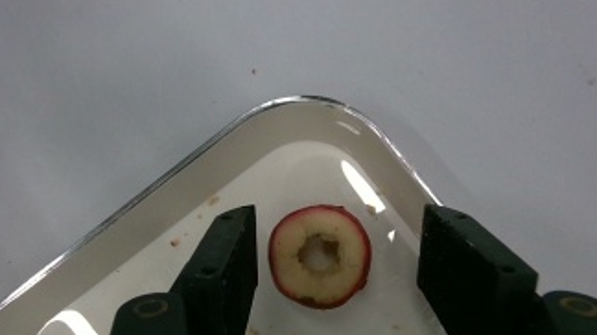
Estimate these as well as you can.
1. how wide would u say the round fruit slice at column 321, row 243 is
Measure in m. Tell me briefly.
0.028 m
